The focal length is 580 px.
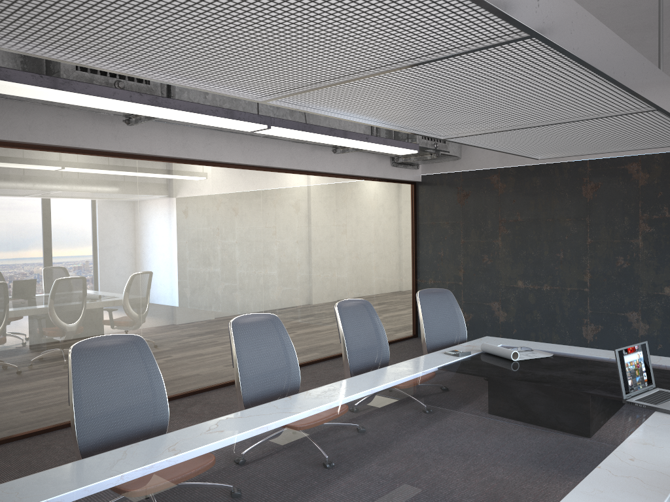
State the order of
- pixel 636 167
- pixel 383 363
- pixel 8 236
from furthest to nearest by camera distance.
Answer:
pixel 636 167 > pixel 8 236 > pixel 383 363

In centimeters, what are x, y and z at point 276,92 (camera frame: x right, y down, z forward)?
(-27, -73, 266)

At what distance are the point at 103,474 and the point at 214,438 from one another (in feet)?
1.68

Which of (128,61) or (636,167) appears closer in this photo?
(128,61)

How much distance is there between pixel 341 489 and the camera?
2077 mm

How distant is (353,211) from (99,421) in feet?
18.3

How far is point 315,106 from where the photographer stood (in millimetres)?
2978

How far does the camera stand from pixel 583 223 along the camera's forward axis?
739 centimetres

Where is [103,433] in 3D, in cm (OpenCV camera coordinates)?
(-109, 86, 272)

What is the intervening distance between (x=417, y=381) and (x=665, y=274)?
469 cm

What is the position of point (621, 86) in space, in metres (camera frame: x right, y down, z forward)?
(1.27, -0.73, 2.57)

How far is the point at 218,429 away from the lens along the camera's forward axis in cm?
273

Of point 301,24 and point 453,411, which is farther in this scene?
point 453,411

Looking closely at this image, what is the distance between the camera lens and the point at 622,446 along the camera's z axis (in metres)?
2.43

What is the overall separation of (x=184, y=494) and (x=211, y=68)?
5.22 ft

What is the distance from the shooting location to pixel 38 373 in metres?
4.90

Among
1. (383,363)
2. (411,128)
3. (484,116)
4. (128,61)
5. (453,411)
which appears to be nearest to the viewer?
(128,61)

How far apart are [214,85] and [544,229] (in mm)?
6182

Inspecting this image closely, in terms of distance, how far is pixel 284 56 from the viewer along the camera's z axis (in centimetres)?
212

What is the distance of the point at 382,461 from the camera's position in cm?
232

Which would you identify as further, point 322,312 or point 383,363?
point 322,312

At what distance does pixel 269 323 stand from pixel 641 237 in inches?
208

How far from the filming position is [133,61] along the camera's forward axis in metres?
2.15
